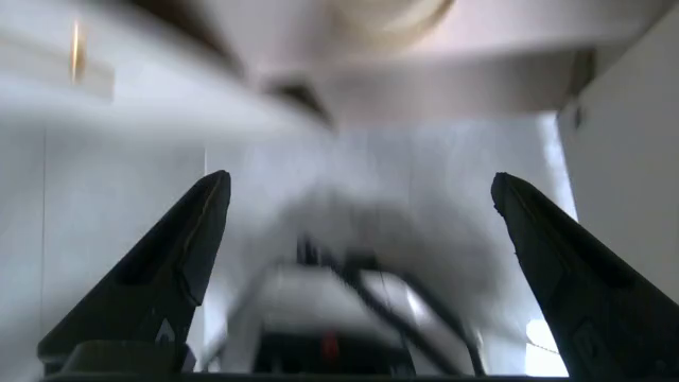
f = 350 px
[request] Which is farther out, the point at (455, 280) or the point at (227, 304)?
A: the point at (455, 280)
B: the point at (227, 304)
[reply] B
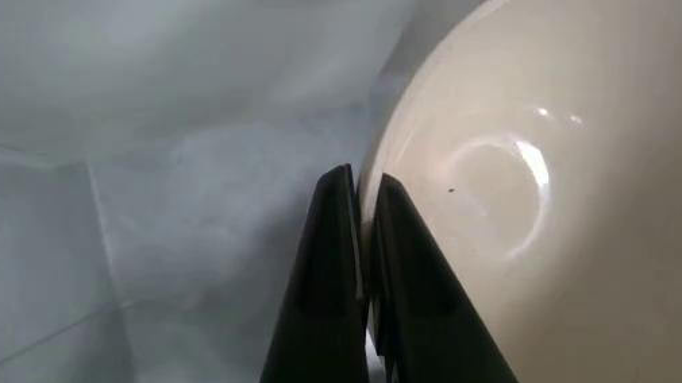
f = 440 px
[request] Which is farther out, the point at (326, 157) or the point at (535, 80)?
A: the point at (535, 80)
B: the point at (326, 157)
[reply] B
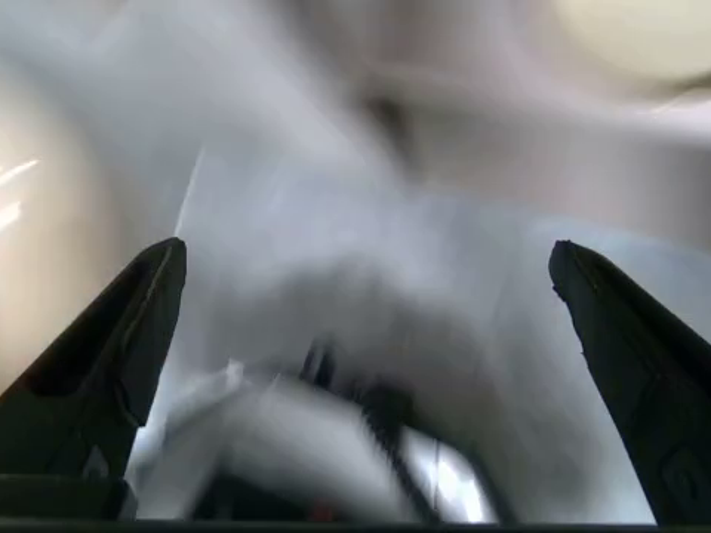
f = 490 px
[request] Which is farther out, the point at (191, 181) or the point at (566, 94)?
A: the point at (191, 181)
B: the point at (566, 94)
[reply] A
